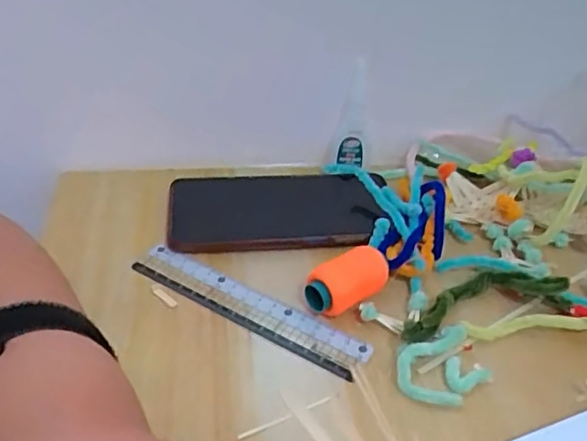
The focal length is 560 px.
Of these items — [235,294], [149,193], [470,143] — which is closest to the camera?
[235,294]

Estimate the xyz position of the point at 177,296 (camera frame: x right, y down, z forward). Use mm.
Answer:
(-71, 47, 344)

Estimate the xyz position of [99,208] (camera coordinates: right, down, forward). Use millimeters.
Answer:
(-138, -9, 399)

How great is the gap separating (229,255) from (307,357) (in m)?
0.095

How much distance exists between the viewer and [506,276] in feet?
1.180

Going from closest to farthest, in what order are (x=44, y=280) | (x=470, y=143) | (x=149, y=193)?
(x=44, y=280)
(x=149, y=193)
(x=470, y=143)

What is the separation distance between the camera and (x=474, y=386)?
30.3cm

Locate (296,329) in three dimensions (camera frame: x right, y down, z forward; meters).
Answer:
(0.002, 0.064, 0.328)

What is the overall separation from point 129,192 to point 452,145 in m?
0.272

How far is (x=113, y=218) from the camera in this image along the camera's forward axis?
0.394 metres

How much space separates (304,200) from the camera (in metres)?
0.434

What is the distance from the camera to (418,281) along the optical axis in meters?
0.361

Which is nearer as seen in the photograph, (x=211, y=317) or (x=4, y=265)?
(x=4, y=265)

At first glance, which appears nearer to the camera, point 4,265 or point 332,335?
point 4,265

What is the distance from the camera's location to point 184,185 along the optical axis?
0.434 m

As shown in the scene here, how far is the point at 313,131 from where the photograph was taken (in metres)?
0.585

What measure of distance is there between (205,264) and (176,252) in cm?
2.1

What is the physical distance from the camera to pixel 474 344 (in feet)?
1.077

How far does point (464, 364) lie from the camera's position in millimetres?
316

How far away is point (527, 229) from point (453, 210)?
5.3cm

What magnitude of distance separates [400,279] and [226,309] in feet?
0.378

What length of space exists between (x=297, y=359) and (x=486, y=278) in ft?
0.452

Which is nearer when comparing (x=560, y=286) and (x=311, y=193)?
(x=560, y=286)
